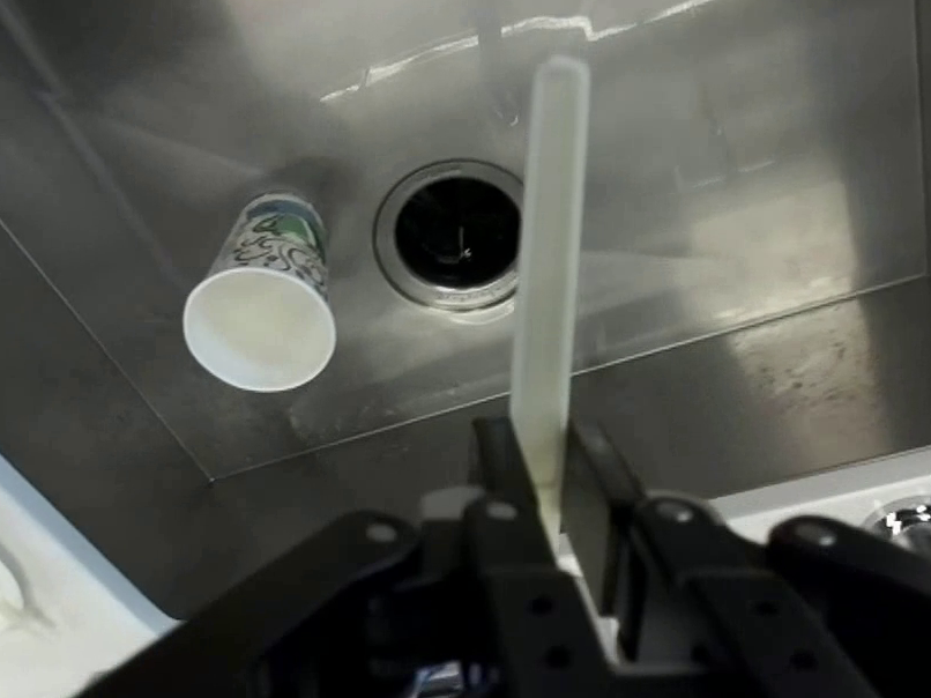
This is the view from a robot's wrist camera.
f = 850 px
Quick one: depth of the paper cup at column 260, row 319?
The depth is 49.9 centimeters.

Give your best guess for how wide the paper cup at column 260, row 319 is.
roughly 7.9 centimeters

